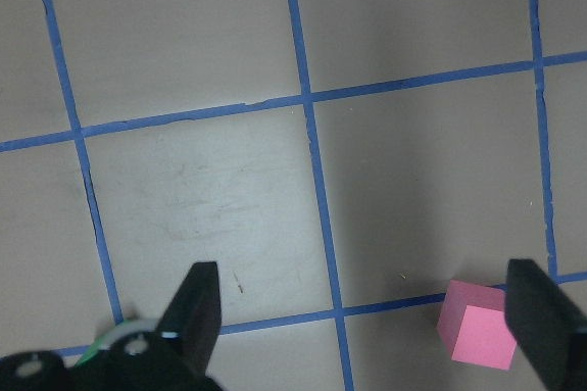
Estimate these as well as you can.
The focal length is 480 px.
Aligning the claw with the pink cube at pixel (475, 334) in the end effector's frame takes 12.7 centimetres to the right and 19.9 centimetres down.
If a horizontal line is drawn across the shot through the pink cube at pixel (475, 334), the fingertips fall above it.
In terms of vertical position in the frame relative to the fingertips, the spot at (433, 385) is further down.
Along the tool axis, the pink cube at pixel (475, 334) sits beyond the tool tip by 27.8 centimetres.
